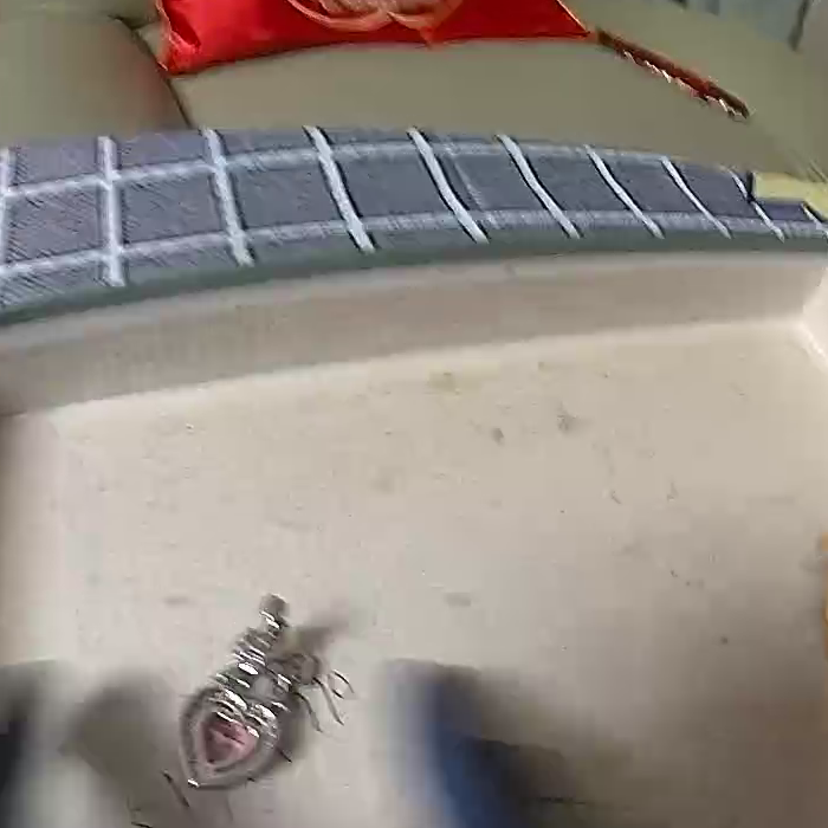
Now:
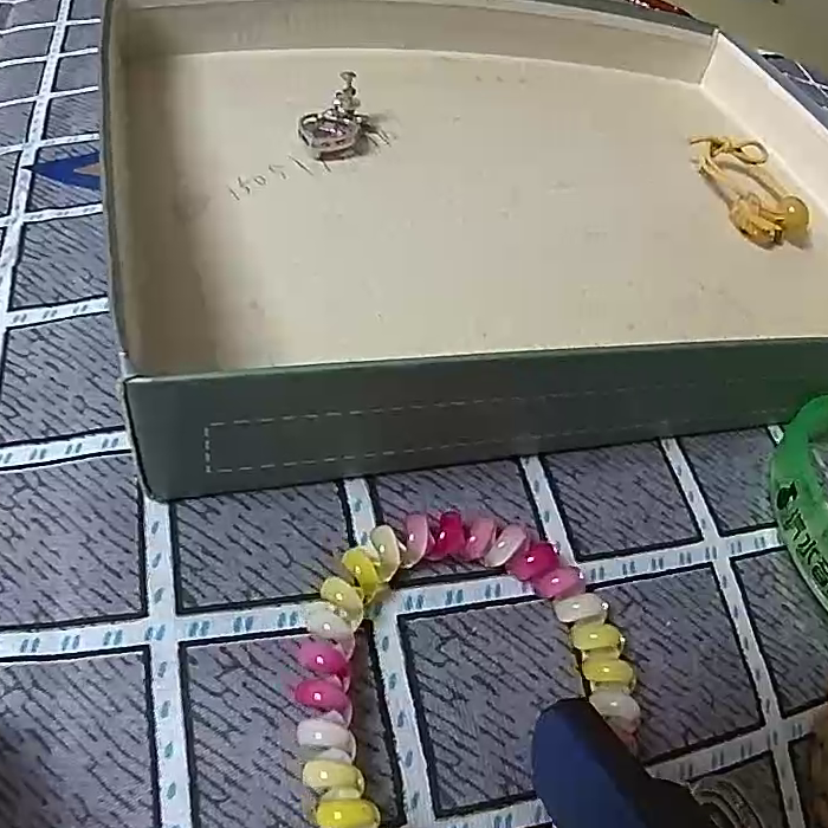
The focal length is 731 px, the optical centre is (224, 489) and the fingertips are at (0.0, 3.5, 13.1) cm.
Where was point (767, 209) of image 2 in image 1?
out of view
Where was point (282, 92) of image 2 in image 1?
[168, 543]
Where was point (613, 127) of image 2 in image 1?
[687, 495]
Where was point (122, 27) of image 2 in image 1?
out of view
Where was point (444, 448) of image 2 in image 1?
out of view
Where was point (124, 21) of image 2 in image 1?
out of view
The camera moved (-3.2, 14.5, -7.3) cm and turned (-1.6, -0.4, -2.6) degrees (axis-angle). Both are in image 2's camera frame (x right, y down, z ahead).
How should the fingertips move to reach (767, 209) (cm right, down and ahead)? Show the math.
Match in image 1: out of view, so can't triangulate
Depth by eye: about 18.7 cm
Right of the camera: about 18.7 cm
Down from the camera: about -9.6 cm
From the fingertips = (right, down, depth) - fingertips = (18.7, -9.6, 18.7) - (0.0, 3.5, 13.1) = (18.7, -13.1, 5.6) cm
Between the fingers? no
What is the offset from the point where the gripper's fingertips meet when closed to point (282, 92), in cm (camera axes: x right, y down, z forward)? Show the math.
Match in image 1: (168, 543)
Lens distortion: too large to triangulate
Depth by eye: about 22.9 cm
Right of the camera: about 2.0 cm
Down from the camera: about -13.9 cm
From the fingertips = (right, down, depth) - fingertips = (2.0, -13.9, 22.9) - (0.0, 3.5, 13.1) = (2.0, -17.4, 9.8) cm
Between the fingers? no
